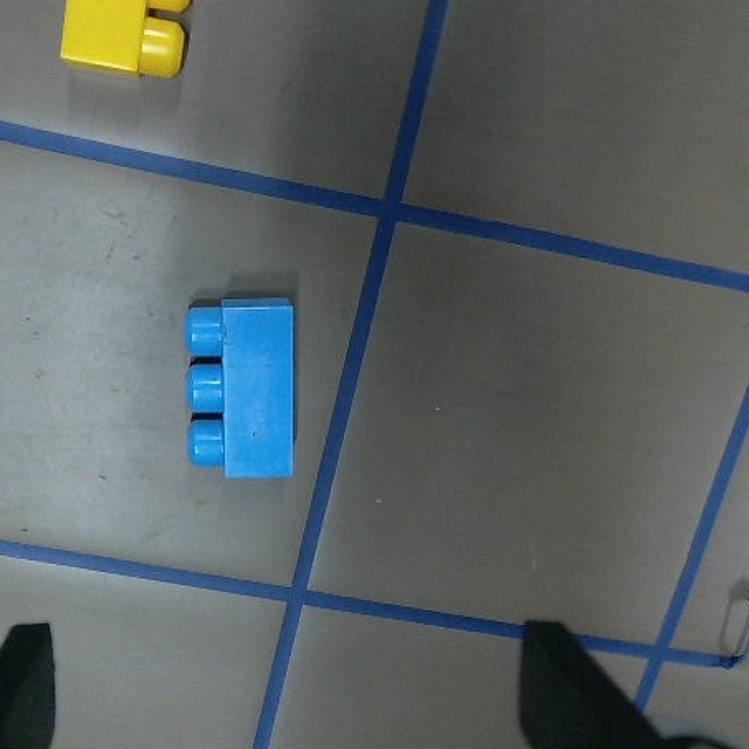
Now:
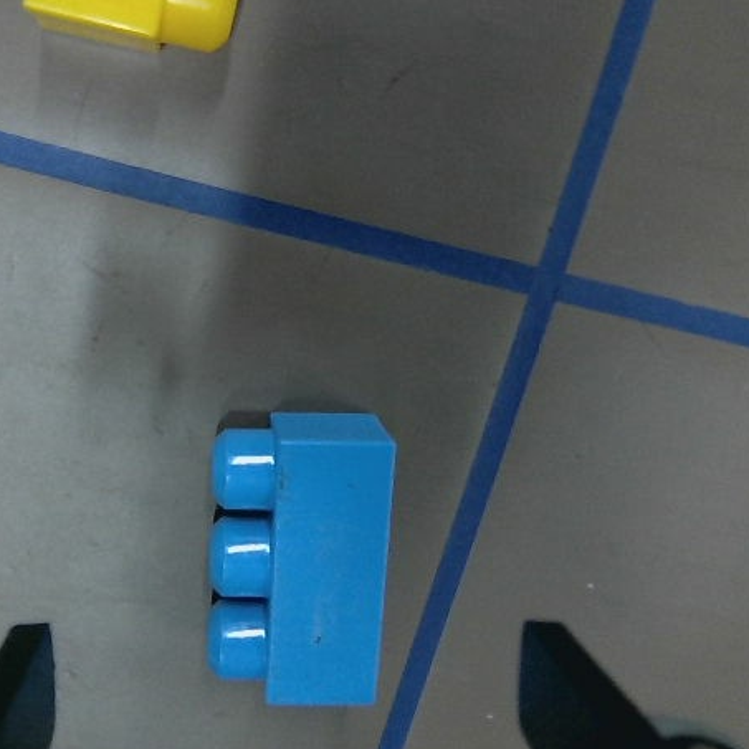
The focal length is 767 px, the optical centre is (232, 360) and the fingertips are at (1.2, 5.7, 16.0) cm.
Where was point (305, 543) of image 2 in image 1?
[241, 373]
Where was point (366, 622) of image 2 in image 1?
[283, 421]
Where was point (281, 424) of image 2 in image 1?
[226, 303]
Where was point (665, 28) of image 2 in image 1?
[448, 49]
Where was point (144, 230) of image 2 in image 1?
[136, 187]
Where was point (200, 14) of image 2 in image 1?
[161, 55]
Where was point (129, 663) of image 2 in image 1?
[139, 469]
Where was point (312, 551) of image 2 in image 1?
[247, 378]
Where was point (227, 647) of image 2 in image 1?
[198, 444]
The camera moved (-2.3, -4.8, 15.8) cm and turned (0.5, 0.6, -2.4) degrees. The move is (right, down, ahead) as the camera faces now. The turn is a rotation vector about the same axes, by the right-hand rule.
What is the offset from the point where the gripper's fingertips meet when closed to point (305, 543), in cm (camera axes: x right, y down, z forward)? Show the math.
In image 1: (241, 373)
Lens distortion: small
With the camera's turn undone = (241, 373) rotated by (-0.5, -0.6, 2.4) degrees = (232, 380)
Parallax in y = 380 - 543 = -163 px
Pixels from centre = 380 - 360 = 20 px
Depth = (focal length * move down - pixels from centre * move ahead) / parallax = (767 * (-4.8) - 20 * 15.8) / (-163) = (-3681.6 - 316) / (-163) = -3997.6 / (-163) = 24.5 cm
Right of the camera = (x - centre x) * depth / focal length = (305 - 232) * 24.5 / 767 = 2.3 cm
Down from the camera = (y - centre y) * depth / focal length = (543 - 360) * 24.5 / 767 = 5.8 cm
From the fingertips = (right, down, depth) - fingertips = (2.3, 5.8, 24.5) - (1.2, 5.7, 16.0) = (1.1, 0.1, 8.5) cm
Between the fingers? no
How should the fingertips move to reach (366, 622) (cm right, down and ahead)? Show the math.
In image 1: (283, 421)
Lens distortion: small
With the camera's turn undone = (283, 421) rotated by (-0.5, -0.6, 2.4) degrees = (272, 430)
Parallax in y = 430 - 622 = -192 px
Pixels from centre = 430 - 360 = 70 px
Depth = (focal length * move down - pixels from centre * move ahead) / parallax = (767 * (-4.8) - 70 * 15.8) / (-192) = (-3681.6 - 1106) / (-192) = -4787.6 / (-192) = 24.9 cm
Right of the camera = (x - centre x) * depth / focal length = (366 - 232) * 24.9 / 767 = 4.4 cm
Down from the camera = (y - centre y) * depth / focal length = (622 - 360) * 24.9 / 767 = 8.5 cm
From the fingertips = (right, down, depth) - fingertips = (4.4, 8.5, 24.9) - (1.2, 5.7, 16.0) = (3.2, 2.8, 8.9) cm
Between the fingers? no
